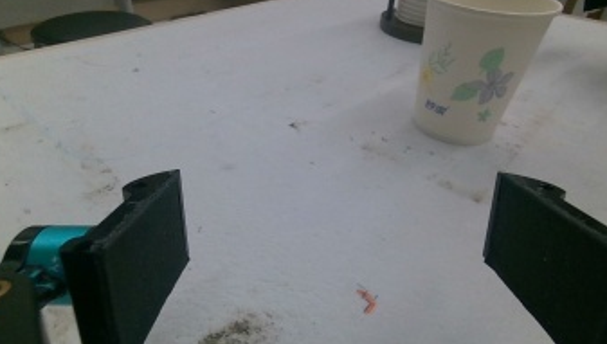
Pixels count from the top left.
The stained mat at (217, 108) sits deeper in the scene than the single cup at (480, 58), by 6.1 cm.
Relative to the camera, pixel (0, 157) sits at a depth of 21.7 cm.
Depth comparison of pixel (251, 263) and pixel (54, 285): the farther is pixel (251, 263).
As far as I can tell, pixel (60, 11) is 162.0 cm from the camera.
The distance between the lens and pixel (510, 87) is 22.7 cm.
In camera coordinates, pixel (24, 29) has a depth of 154.5 cm.
The distance from the camera to pixel (471, 36) comes out to 20.9 cm.
The single cup at (480, 58) lies at a distance from the stained mat at (217, 108) of about 16.8 cm.
